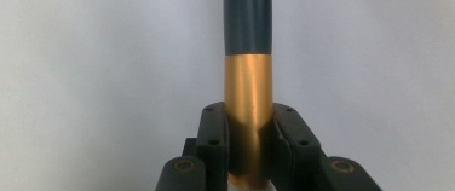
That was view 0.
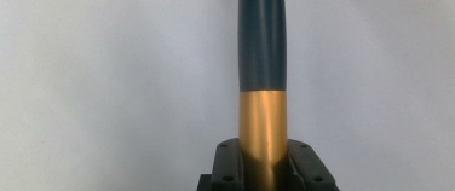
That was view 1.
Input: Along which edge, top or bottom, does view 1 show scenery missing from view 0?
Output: Top.
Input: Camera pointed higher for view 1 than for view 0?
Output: Yes.
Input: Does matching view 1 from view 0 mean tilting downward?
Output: No.
